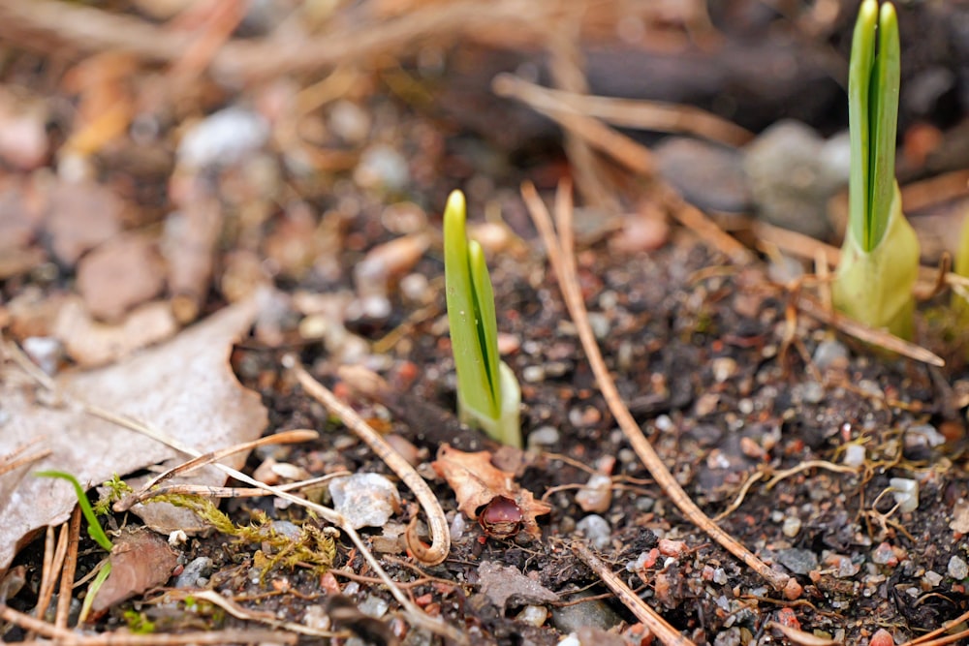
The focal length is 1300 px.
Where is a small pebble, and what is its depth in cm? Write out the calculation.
Position in the image: (223, 138)
Endpoints: (178, 155), (266, 122)
Size in the image = √((266 - 178)² + (155 - 122)²) = 94 px
Real size ≈ 1.7 cm
Depth = focal length · real size / size in the image = 1300 · 1.7 / 94 = 23.5 cm
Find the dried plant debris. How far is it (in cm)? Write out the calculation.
Position in the image: (489, 493)
Endpoints: (437, 452), (541, 535)
Size in the image = √((541 - 437)² + (535 - 452)²) = 133 px
Real size ≈ 1.7 cm
Depth = focal length · real size / size in the image = 1300 · 1.7 / 133 = 16.6 cm
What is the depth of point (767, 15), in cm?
24.7
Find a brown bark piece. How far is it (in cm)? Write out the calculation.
Position in the image: (119, 276)
Endpoints: (85, 304), (154, 247)
Size in the image = √((154 - 85)² + (304 - 247)²) = 89 px
Real size ≈ 1.4 cm
Depth = focal length · real size / size in the image = 1300 · 1.4 / 89 = 20.4 cm
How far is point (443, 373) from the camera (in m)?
0.191
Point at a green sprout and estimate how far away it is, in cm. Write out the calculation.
Position in the image: (477, 334)
Endpoints: (452, 193), (498, 441)
Size in the image = √((498 - 452)² + (441 - 193)²) = 252 px
Real size ≈ 3.2 cm
Depth = focal length · real size / size in the image = 1300 · 3.2 / 252 = 16.5 cm
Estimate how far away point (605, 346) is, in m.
0.192
